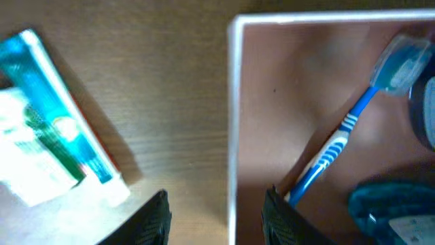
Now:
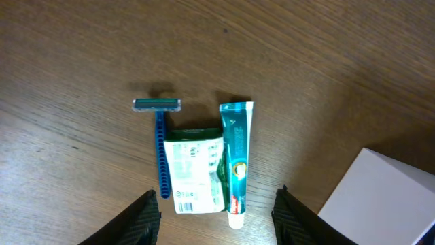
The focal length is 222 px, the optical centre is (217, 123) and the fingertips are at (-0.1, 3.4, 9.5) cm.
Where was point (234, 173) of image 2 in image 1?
[59, 134]
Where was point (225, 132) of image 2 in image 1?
[18, 85]
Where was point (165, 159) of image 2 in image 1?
out of view
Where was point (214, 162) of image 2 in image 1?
[12, 129]
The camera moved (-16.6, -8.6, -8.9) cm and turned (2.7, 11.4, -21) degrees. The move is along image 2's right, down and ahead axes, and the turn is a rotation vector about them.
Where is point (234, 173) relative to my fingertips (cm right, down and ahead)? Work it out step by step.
In image 1: (59, 134)
Lens distortion: small
Without the rotation = (59, 134) rotated by (-2.7, -11.4, 21) degrees = (-12, 70)
Disparity in x = -12 - 234 = -246 px
Pixels from centre = -12 - 217 = -229 px
Depth = (focal length × move right - pixels from centre × move ahead) / disparity = (222 × (-16.6) - (-229) × (-8.9)) / (-246) = (-3685.2 - 2038.1) / (-246) = -5723.3 / (-246) = 23.3 cm
Right of the camera = (x - centre x) × depth / focal length = (234 - 217) × 23.3 / 222 = 1.8 cm
Down from the camera = (y - centre y) × depth / focal length = (173 - 123) × 23.3 / 222 = 5.2 cm
From the fingertips = (right, down, depth) - fingertips = (1.8, 5.2, 23.3) - (-0.1, 3.4, 9.5) = (1.9, 1.8, 13.8) cm
Between the fingers? no
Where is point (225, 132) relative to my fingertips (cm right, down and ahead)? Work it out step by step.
In image 1: (18, 85)
Lens distortion: small
Without the rotation = (18, 85) rotated by (-2.7, -11.4, 21) degrees = (-41, -4)
Disparity in x = -41 - 225 = -266 px
Pixels from centre = -41 - 217 = -258 px
Depth = (focal length × move right - pixels from centre × move ahead) / disparity = (222 × (-16.6) - (-258) × (-8.9)) / (-266) = (-3685.2 - 2296.2) / (-266) = -5981.4 / (-266) = 22.5 cm
Right of the camera = (x - centre x) × depth / focal length = (225 - 217) × 22.5 / 222 = 0.8 cm
Down from the camera = (y - centre y) × depth / focal length = (132 - 123) × 22.5 / 222 = 0.9 cm
From the fingertips = (right, down, depth) - fingertips = (0.8, 0.9, 22.5) - (-0.1, 3.4, 9.5) = (0.9, -2.5, 13.0) cm
Between the fingers? no
